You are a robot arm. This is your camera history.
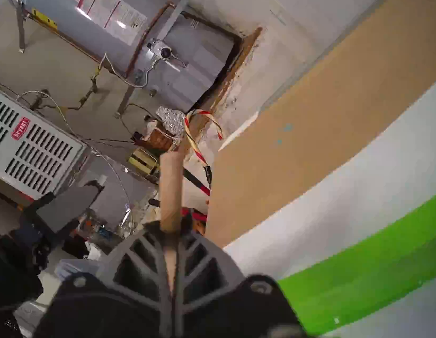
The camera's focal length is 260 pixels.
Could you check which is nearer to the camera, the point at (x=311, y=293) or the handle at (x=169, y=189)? handle at (x=169, y=189)
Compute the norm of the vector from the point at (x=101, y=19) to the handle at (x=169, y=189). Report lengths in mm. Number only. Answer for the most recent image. 1613
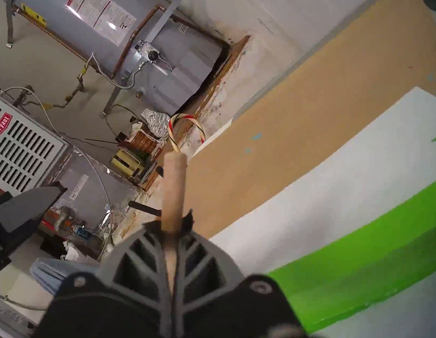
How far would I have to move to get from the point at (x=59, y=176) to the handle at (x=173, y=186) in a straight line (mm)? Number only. 1410
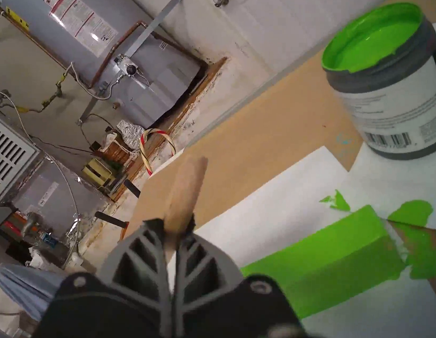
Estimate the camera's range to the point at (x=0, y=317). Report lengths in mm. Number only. 985
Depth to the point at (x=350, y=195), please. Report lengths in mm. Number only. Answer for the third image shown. 182
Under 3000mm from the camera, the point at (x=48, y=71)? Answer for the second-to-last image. yes
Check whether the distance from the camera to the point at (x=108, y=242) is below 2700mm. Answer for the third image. yes
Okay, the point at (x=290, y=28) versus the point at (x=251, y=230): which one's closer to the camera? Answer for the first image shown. point at (x=251, y=230)
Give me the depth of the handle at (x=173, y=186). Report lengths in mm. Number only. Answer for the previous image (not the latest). 114
